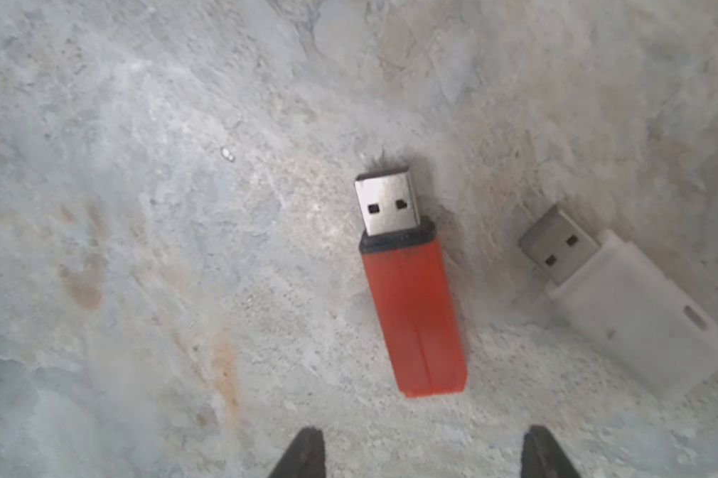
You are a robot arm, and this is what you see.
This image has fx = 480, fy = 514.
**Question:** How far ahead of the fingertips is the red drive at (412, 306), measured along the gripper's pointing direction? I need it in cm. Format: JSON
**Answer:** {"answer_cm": 2.4}

